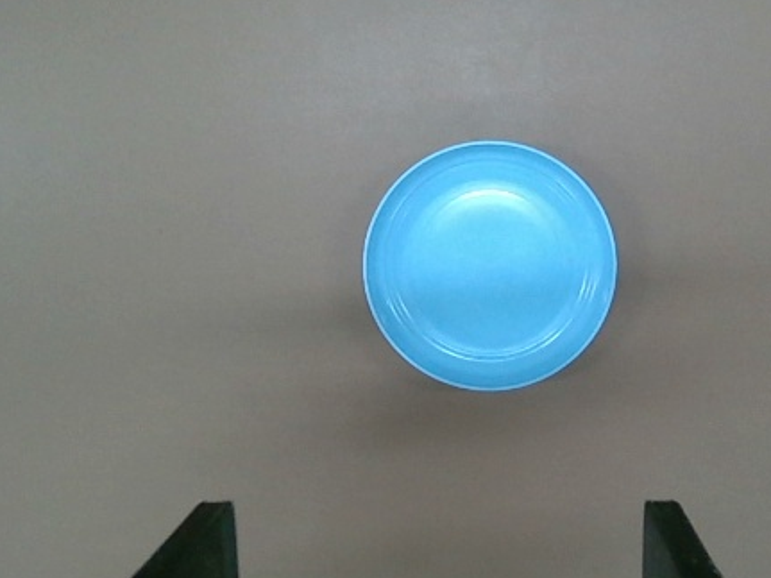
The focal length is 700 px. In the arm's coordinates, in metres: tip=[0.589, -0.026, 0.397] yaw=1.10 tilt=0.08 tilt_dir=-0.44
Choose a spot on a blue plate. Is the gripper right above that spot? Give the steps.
Blue plate: pixel (491, 265)
Spot straight below the gripper: (471, 249)
Error right in the image ≈ 0.016 m
Error up in the image ≈ -0.013 m
Image right, in the arm's axes = (cos(yaw), sin(yaw)) = (cos(1.10), sin(1.10)) = (0.454, 0.891)
Image up, in the arm's axes = (-sin(yaw), cos(yaw)) = (-0.891, 0.454)
Move = error right · image right + error up · image up = 0.016 · (0.454, 0.891) + (-0.013) · (-0.891, 0.454) = (0.019, 0.008) m
New position = tip + move = (0.589, -0.026) + (0.019, 0.008) = (0.608, -0.018) m
Distance to move = √(0.019² + 0.008²) = 0.021 m
Lined up (within 0.02 m)? 0.021 ≥ 0.02, so no
